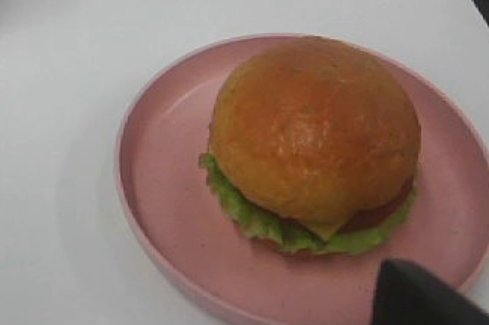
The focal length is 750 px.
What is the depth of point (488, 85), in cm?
47.7
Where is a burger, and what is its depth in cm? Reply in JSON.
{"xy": [315, 142], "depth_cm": 32.0}
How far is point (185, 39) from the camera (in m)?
0.52
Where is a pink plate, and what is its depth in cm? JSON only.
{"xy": [172, 208], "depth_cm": 40.5}
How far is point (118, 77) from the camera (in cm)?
49.7
